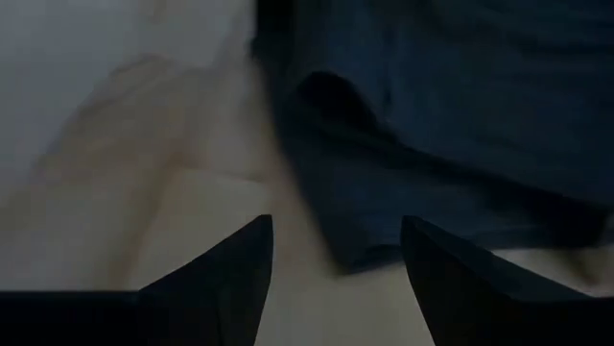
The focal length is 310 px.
Prompt: The surface at (340, 173): less than 300 millimetres from camera?
Options: Yes | No
Response: Yes

Prompt: Depth of the surface at (300, 134) from the viewer?
Options: 372 millimetres | 39 millimetres | 83 millimetres | 176 millimetres
Response: 176 millimetres

Prompt: Give me the direct distance from the surface at (290, 296) to the surface at (340, 173).
Options: 104 millimetres | 67 millimetres
Response: 67 millimetres

Prompt: From where this photo was taken, how far away is the surface at (66, 17)?
Options: 321 millimetres | 552 millimetres | 187 millimetres | 947 millimetres
Response: 187 millimetres

